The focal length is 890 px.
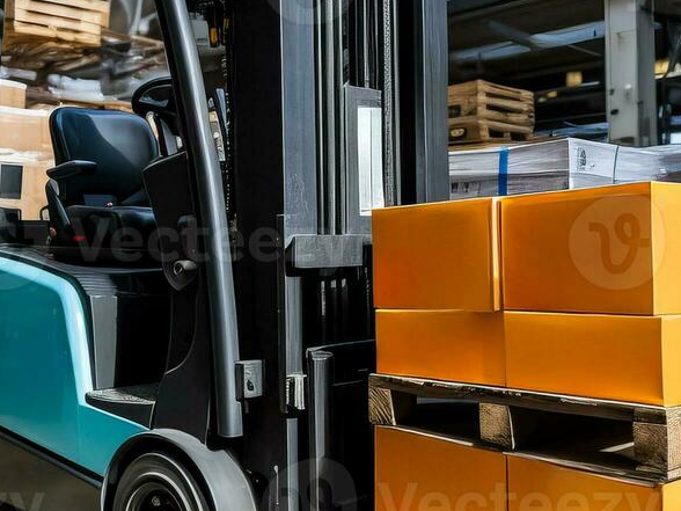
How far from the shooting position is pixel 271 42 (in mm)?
2693

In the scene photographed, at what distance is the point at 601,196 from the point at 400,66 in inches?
51.0

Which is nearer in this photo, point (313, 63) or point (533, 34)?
point (313, 63)

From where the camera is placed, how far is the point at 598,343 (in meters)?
2.05

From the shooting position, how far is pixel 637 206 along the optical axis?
1.95m

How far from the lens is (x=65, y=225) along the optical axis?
3.74 metres

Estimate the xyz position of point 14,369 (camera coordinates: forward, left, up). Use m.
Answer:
(3.47, 1.25, -0.44)

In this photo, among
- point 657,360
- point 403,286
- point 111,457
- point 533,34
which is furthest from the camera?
point 533,34

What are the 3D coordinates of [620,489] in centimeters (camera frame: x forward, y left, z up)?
(192, -62, -52)

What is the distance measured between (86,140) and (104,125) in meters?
0.12

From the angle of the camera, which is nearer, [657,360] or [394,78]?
[657,360]

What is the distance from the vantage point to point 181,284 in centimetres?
285

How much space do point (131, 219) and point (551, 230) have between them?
6.70ft

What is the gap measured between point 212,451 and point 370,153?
3.53 feet

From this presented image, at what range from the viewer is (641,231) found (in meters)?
1.94

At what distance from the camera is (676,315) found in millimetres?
1963

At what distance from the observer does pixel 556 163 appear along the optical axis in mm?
4869

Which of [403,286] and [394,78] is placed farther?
[394,78]

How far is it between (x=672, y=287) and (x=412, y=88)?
4.69ft

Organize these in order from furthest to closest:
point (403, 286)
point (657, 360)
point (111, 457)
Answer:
point (111, 457)
point (403, 286)
point (657, 360)

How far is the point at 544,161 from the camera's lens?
4931 millimetres

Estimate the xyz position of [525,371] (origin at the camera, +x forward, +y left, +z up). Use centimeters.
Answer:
(222, -47, -29)

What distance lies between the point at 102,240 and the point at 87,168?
32 centimetres
